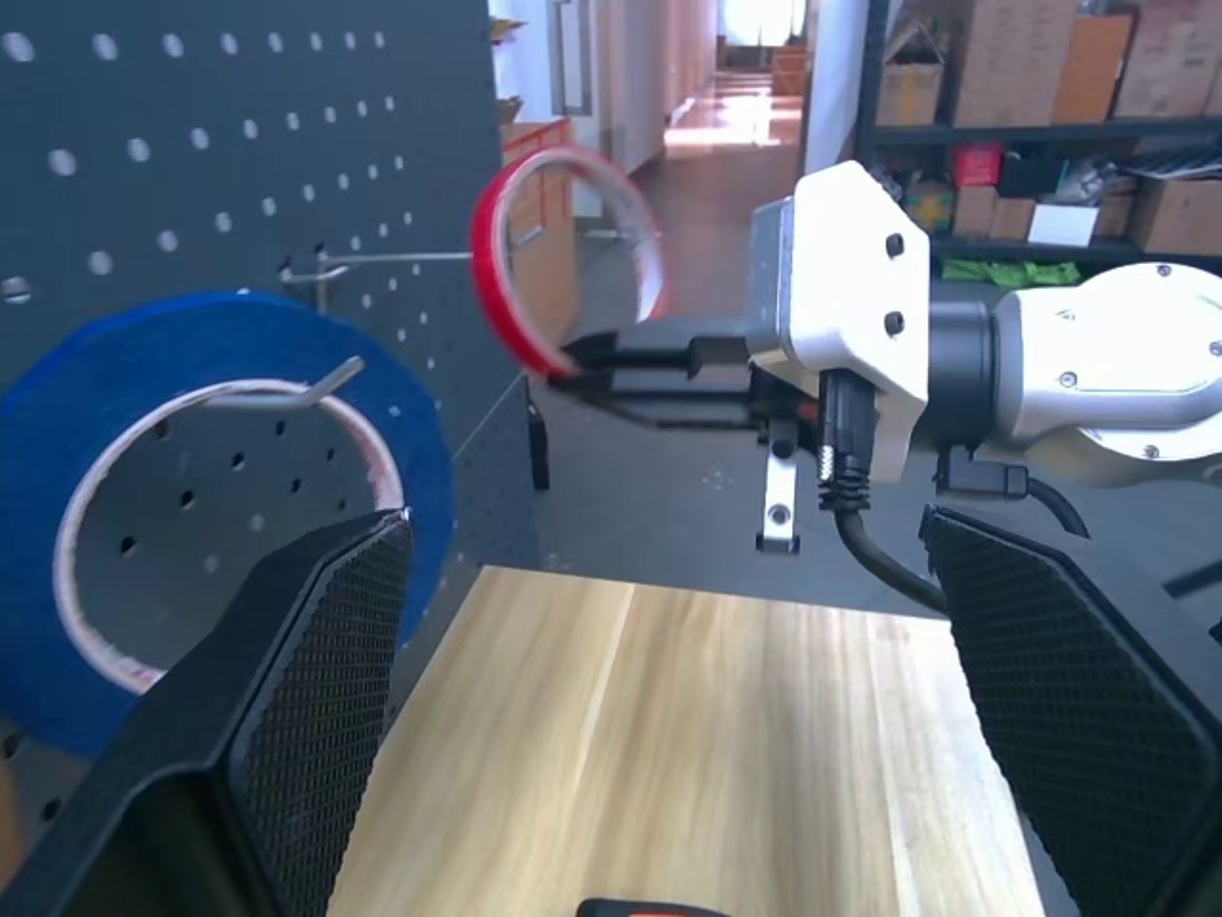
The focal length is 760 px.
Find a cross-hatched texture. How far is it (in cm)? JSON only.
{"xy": [1100, 753], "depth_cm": 6.8}
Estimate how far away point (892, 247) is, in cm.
18.1
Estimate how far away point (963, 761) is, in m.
0.347
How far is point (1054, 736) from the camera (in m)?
0.074
